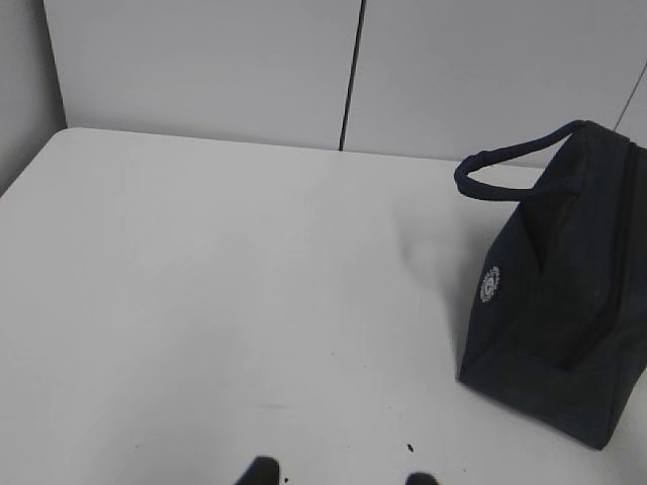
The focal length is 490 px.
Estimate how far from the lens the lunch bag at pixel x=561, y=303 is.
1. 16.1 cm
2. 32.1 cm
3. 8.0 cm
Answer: 2
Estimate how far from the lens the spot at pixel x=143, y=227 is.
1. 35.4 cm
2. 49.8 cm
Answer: 2
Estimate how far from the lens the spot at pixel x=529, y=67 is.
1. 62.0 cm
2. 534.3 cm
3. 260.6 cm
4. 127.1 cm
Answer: 1
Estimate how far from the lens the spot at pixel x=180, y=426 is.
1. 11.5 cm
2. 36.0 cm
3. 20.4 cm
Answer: 2
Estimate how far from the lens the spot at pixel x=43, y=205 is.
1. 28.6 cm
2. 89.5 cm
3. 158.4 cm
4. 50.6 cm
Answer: 4
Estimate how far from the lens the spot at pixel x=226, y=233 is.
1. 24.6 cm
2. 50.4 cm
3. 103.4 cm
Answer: 2
